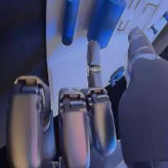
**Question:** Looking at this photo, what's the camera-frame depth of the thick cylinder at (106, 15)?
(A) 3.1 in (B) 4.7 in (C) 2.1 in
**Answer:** (B)

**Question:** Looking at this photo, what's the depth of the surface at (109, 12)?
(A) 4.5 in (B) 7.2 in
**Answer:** (A)

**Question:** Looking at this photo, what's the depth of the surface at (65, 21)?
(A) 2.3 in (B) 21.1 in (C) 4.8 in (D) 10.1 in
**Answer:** (C)

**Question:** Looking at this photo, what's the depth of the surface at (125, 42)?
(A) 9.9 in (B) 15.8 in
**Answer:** (A)

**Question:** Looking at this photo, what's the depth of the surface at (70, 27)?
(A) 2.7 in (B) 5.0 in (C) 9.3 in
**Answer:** (B)

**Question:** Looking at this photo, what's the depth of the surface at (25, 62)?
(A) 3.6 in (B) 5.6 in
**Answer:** (B)

